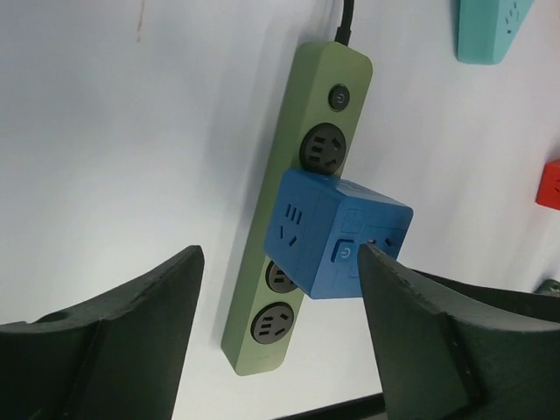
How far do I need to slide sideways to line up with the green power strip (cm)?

About 2.9 centimeters to the right.

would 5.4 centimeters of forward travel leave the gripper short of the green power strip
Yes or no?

Yes

